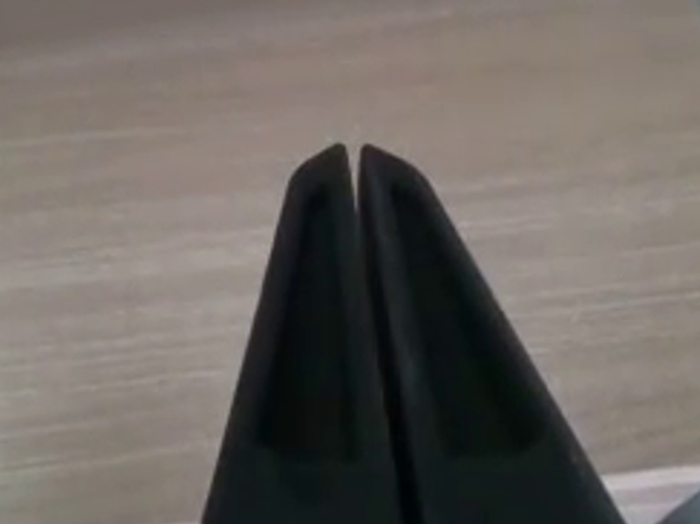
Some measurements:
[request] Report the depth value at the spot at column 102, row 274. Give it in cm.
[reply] It's 43.6 centimetres away.
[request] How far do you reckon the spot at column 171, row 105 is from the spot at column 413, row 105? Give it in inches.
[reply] 4.9 inches or so.
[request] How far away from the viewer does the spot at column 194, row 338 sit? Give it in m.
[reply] Close to 0.425 metres.
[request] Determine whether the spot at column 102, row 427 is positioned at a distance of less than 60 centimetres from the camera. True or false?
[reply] true
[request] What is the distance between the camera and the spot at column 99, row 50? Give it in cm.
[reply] Maybe 49.0 centimetres.
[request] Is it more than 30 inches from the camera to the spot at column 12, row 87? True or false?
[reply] false
